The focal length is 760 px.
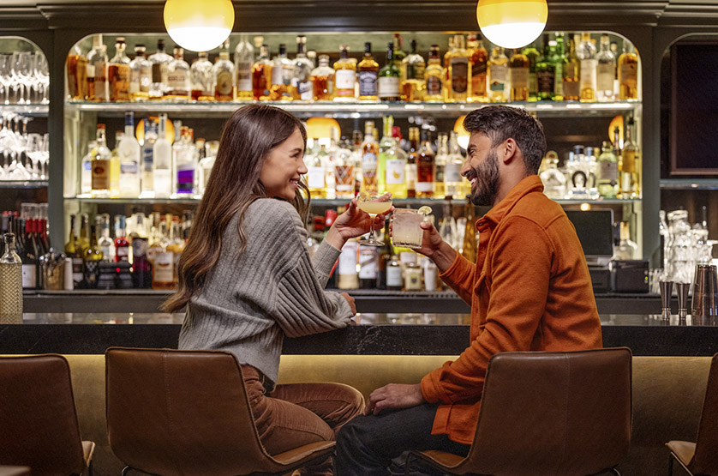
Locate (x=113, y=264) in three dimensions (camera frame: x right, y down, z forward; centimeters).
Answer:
(-119, 13, 369)

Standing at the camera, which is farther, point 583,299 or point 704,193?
point 704,193

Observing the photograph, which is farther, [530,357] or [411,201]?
[411,201]

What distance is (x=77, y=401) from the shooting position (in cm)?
229

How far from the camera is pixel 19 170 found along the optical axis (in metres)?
3.87

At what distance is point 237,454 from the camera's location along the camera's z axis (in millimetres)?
1473

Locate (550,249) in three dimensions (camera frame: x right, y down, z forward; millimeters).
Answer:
(384, 22, 1524)

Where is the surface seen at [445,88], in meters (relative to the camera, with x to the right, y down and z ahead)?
(0.43, -0.75, 3.82)

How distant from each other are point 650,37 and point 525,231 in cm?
253

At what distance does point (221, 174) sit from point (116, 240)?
227 cm

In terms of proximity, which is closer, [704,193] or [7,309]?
[7,309]

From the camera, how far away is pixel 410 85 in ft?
12.5

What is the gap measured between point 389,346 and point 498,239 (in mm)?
514

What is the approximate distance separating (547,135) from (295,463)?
9.54 ft

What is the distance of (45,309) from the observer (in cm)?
359

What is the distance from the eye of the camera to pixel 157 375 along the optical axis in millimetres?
1417

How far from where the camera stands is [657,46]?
366 cm

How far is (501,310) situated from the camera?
1492mm

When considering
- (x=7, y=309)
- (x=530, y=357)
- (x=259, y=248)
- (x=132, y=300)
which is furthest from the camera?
(x=132, y=300)

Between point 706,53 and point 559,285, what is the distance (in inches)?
108

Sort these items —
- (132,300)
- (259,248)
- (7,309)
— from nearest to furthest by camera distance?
(259,248) < (7,309) < (132,300)

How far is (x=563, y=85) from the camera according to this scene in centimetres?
376

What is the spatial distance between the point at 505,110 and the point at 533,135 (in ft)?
0.28
